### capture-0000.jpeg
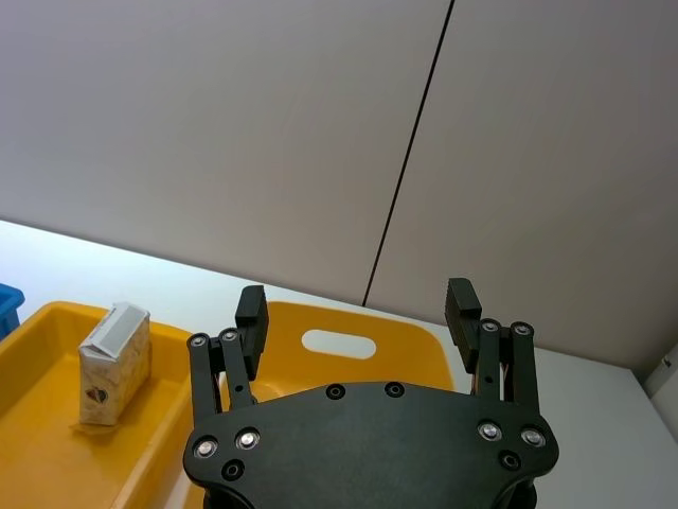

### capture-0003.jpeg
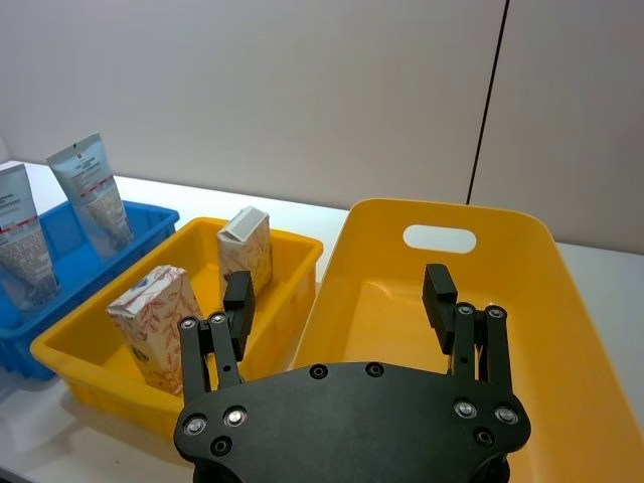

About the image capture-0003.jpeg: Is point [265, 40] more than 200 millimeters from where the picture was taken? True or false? True.
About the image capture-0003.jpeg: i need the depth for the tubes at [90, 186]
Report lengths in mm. Approx. 451 millimeters.
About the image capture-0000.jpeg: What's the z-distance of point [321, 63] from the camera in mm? Approx. 443 millimeters.
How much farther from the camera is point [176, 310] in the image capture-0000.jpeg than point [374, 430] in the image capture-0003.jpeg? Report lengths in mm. 443 millimeters.
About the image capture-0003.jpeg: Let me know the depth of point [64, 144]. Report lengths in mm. Approx. 813 millimeters.
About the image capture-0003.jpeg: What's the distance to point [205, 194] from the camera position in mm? Approx. 737 millimeters.
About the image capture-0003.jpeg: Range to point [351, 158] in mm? Approx. 626 millimeters.
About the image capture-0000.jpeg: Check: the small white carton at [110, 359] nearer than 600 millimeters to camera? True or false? True.
